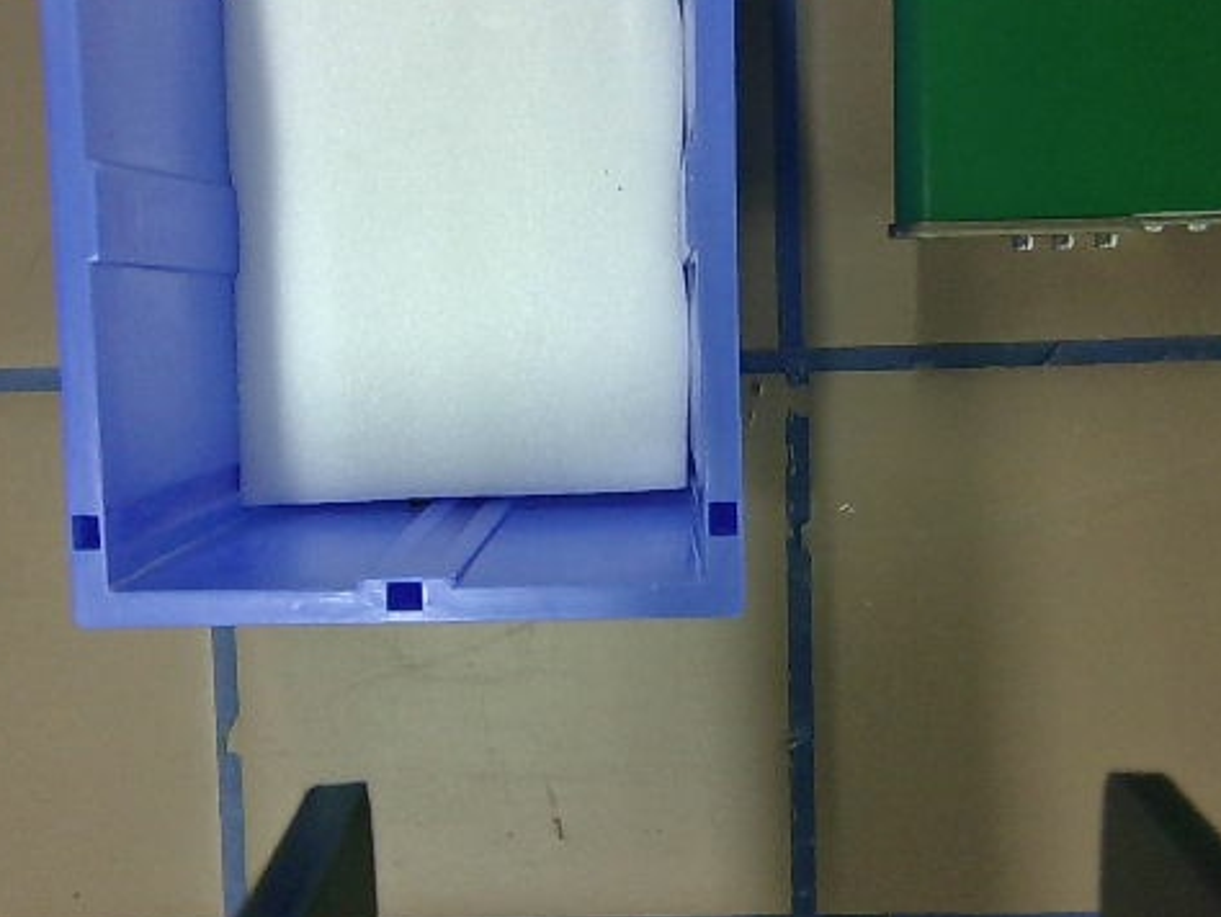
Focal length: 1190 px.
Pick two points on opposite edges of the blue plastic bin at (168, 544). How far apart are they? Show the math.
Real size ≈ 19.9 cm
Edges: (54, 193), (731, 183)
Size in pixels = sqrt((731 - 54)^2 + (193 - 183)^2) = 677 px
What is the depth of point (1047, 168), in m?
0.406
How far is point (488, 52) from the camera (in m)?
0.449
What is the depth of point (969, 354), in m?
0.480
